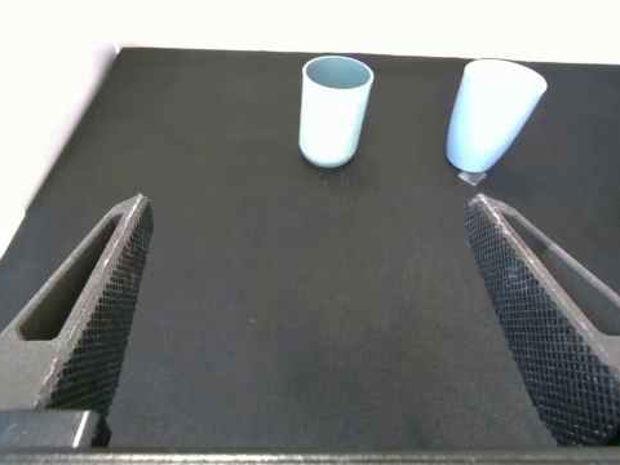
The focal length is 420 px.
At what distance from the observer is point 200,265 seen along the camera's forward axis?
0.372 m

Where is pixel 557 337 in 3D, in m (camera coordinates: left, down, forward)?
(-0.049, 0.021, 0.087)

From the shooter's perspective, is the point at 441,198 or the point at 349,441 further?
the point at 441,198

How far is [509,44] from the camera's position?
67.4 cm

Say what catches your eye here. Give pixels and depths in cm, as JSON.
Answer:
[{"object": "blue cup", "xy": [495, 115], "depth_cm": 42.9}, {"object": "green cup", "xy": [335, 110], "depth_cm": 41.6}]

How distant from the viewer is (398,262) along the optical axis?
1.290 ft

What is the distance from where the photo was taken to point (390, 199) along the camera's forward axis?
0.453m

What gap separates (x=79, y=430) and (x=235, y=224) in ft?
1.167

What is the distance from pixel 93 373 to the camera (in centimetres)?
8.1

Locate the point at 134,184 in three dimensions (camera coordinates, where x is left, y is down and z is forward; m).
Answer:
(0.192, -0.053, 0.440)

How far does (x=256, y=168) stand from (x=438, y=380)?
0.287 m

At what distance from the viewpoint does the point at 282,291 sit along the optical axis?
360 millimetres

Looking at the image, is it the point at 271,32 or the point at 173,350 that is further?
the point at 271,32

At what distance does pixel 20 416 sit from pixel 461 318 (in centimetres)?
34.6

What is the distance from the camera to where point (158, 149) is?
0.487m

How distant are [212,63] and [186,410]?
0.534m

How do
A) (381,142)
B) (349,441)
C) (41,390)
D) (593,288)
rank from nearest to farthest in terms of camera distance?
(41,390), (593,288), (349,441), (381,142)

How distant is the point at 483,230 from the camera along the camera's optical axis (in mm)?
119
